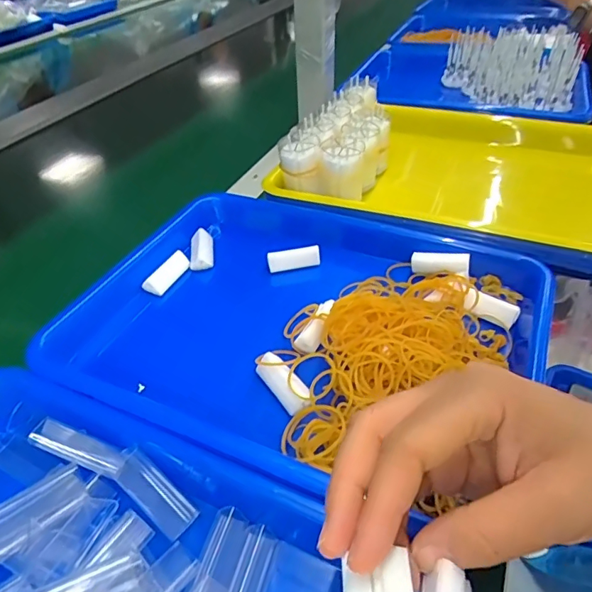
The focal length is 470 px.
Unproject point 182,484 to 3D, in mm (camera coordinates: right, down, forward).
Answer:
(-65, 108, 268)

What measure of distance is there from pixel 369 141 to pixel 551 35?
0.723 metres

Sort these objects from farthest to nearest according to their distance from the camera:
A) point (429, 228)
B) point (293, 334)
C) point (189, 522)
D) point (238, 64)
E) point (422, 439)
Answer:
point (238, 64)
point (429, 228)
point (293, 334)
point (189, 522)
point (422, 439)

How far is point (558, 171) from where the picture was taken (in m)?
0.553

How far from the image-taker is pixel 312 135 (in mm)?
450

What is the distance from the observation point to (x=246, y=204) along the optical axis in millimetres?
459

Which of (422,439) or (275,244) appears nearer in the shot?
(422,439)

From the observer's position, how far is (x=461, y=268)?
1.241 ft

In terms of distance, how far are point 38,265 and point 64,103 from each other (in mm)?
662

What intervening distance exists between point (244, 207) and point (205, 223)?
41 millimetres

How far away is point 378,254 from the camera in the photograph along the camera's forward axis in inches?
16.46

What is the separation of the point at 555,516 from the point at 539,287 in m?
0.245

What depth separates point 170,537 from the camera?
0.253 m

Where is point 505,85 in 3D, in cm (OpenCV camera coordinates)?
(30.1, -30.2, 67.3)

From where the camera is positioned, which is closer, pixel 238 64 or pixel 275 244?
pixel 275 244

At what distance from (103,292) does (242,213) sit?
6.03 inches

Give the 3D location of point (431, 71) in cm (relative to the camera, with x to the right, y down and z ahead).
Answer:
(22.7, -37.8, 78.9)

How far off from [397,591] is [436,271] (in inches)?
10.70

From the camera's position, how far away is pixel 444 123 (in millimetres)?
568

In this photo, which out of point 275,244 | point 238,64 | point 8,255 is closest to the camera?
point 275,244

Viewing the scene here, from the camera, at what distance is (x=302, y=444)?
273mm

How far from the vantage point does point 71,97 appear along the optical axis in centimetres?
158.2

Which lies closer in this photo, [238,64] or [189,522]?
[189,522]
